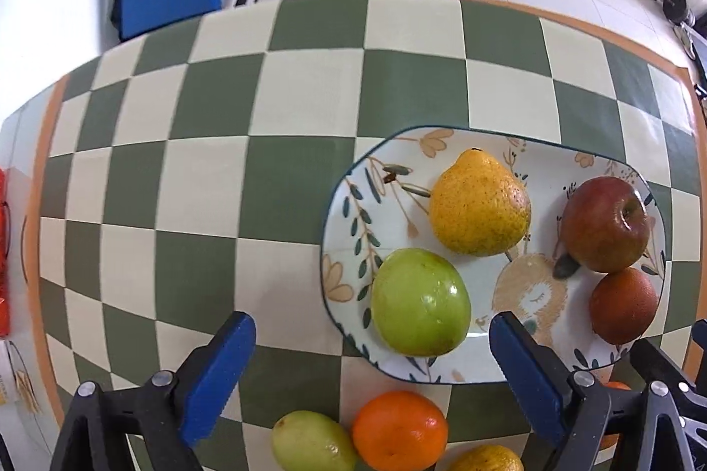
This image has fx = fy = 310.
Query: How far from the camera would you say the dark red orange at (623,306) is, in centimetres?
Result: 13.9 cm
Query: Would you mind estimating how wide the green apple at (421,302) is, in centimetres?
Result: 5.5 cm
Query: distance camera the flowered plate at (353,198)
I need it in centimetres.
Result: 17.9 cm
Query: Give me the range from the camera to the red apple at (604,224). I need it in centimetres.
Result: 13.8 cm
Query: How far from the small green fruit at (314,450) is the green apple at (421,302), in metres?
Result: 0.116 m
